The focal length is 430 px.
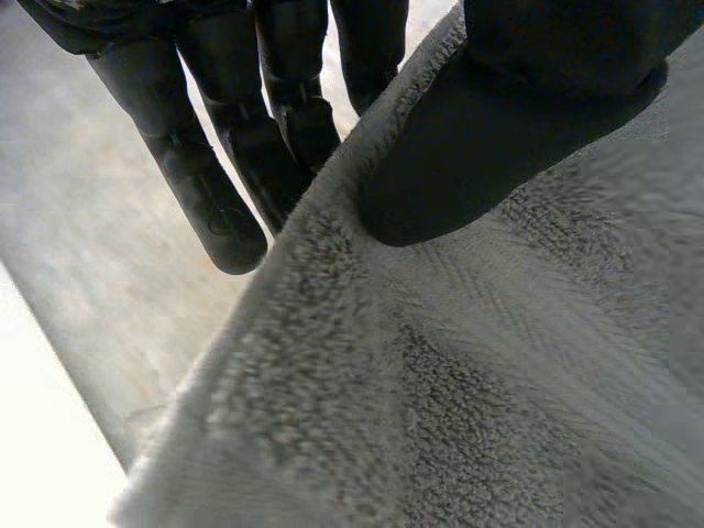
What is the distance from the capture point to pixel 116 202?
96.2 cm

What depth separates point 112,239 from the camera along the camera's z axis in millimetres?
920

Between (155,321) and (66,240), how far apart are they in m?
0.301

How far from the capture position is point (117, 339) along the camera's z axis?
0.818 meters

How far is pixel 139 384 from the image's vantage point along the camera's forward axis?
778mm

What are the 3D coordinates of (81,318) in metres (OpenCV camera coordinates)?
(-0.530, 0.099, 0.838)

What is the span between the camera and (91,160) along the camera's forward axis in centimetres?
102.2

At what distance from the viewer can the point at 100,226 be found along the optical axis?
0.937 meters

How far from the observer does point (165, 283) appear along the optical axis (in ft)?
2.850

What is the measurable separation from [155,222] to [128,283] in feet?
0.477

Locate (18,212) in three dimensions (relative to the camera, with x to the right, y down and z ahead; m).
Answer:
(-0.757, -0.124, 0.967)

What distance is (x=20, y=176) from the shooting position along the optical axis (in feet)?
3.320

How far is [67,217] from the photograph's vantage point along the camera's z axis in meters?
0.953

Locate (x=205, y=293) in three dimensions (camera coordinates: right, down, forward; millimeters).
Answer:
(-293, 51, 856)
